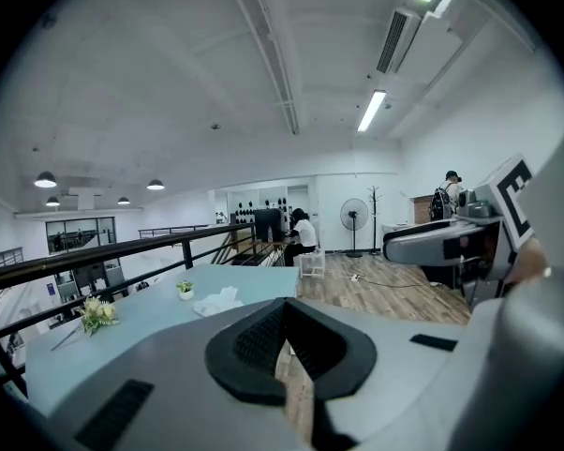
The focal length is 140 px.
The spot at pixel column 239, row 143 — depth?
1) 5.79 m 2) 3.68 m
2)

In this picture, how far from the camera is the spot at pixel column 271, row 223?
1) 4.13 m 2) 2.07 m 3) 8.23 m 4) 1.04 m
2)

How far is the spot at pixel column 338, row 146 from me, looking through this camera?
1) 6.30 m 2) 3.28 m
2)

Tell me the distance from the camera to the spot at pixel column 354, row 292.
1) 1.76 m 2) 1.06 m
1)

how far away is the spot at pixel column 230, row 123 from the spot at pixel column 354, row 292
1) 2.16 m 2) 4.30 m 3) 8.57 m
2)

